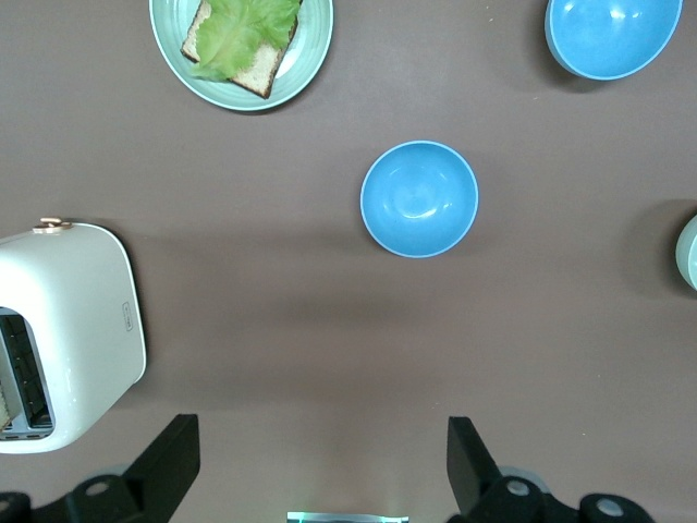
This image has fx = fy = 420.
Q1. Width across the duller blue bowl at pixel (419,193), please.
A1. It measures about 13.4 centimetres.

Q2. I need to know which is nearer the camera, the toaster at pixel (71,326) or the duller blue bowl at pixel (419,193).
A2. Pretty sure it's the toaster.

